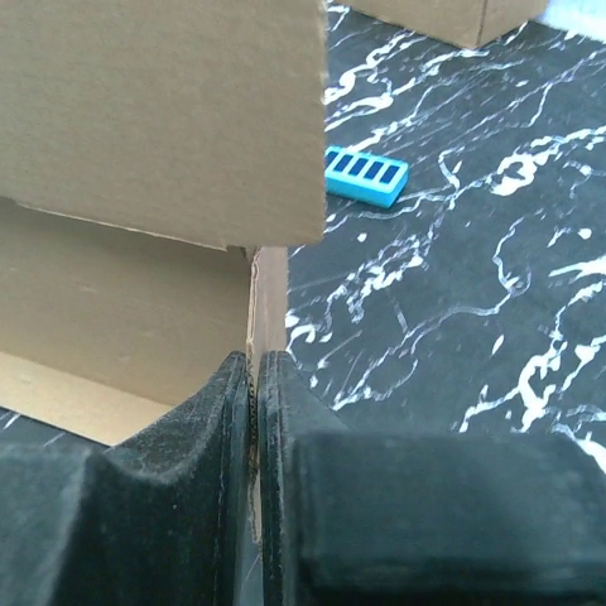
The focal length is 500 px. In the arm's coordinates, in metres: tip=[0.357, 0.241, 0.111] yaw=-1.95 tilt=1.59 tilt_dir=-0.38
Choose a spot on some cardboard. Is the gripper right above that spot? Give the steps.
Cardboard: pixel (154, 116)
Going straight down, the gripper lands at: (256, 363)
Gap right in the picture ~ -0.007 m
Gap up in the picture ~ 0.006 m
Picture right, in the arm's axes = (cos(yaw), sin(yaw)) = (cos(-1.95), sin(-1.95)) = (-0.370, -0.929)
Picture up, in the arm's axes = (-sin(yaw), cos(yaw)) = (0.929, -0.370)
Move = gap right * picture right + gap up * picture up = -0.007 * (-0.370, -0.929) + 0.006 * (0.929, -0.370) = (0.008, 0.004) m
Goal = tip + move = (0.357, 0.241) + (0.008, 0.004) = (0.365, 0.245) m
Distance to move = sqrt(0.008**2 + 0.004**2) = 0.009 m
Lined up (within 0.02 m)? 0.009 < 0.02, so yes
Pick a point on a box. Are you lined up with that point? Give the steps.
Box: pixel (101, 177)
Going straight down, the gripper lands at: (256, 363)
Gap right in the picture ~ -0.025 m
Gap up in the picture ~ 0.012 m
Picture right, in the arm's axes = (cos(yaw), sin(yaw)) = (cos(-1.95), sin(-1.95)) = (-0.370, -0.929)
Picture up, in the arm's axes = (-sin(yaw), cos(yaw)) = (0.929, -0.370)
Move = gap right * picture right + gap up * picture up = -0.025 * (-0.370, -0.929) + 0.012 * (0.929, -0.370) = (0.020, 0.019) m
Goal = tip + move = (0.357, 0.241) + (0.020, 0.019) = (0.377, 0.260) m
Distance to move = sqrt(0.020**2 + 0.019**2) = 0.028 m
Lined up (within 0.02 m)? 0.028 >= 0.02, so no
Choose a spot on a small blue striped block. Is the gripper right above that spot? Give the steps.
Small blue striped block: pixel (374, 179)
Going straight down, the gripper lands at: (256, 363)
Gap right in the picture ~ 0.060 m
Gap up in the picture ~ 0.180 m
Picture right, in the arm's axes = (cos(yaw), sin(yaw)) = (cos(-1.95), sin(-1.95)) = (-0.370, -0.929)
Picture up, in the arm's axes = (-sin(yaw), cos(yaw)) = (0.929, -0.370)
Move = gap right * picture right + gap up * picture up = 0.060 * (-0.370, -0.929) + 0.180 * (0.929, -0.370) = (0.145, -0.122) m
Goal = tip + move = (0.357, 0.241) + (0.145, -0.122) = (0.502, 0.119) m
Distance to move = sqrt(0.145**2 + (-0.122)**2) = 0.189 m
Lined up (within 0.02 m)? 0.189 >= 0.02, so no
